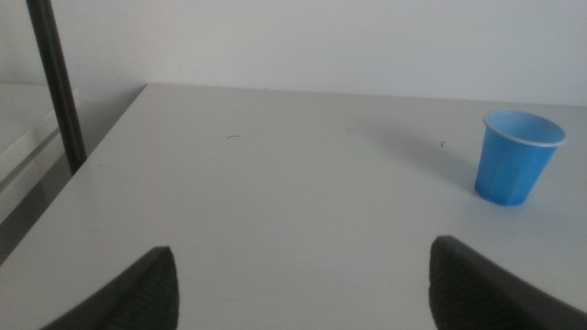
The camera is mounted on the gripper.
- the dark upright pole located at 54,82 further than 7 inches from cam
(1) Yes
(2) No
- (1) Yes
- Please compute the straight-line distance between point 67,272 and the dark upright pole located at 54,82.
(1) 21.0 inches
(2) 12.1 inches
(3) 7.0 inches
(4) 4.0 inches
- (3) 7.0 inches
- Please give distance of the cup located at 515,156 from point 224,251.
(1) 10.8 inches
(2) 18.1 inches
(3) 6.5 inches
- (1) 10.8 inches
- Which is the more distant of the cup located at 515,156 and point 67,272?
(1) the cup located at 515,156
(2) point 67,272
- (1) the cup located at 515,156
- Tell me how far into the scene point 228,272 sits, measured from the camera.
(1) 12.5 inches
(2) 21.1 inches
(3) 7.4 inches
(4) 4.4 inches
- (1) 12.5 inches
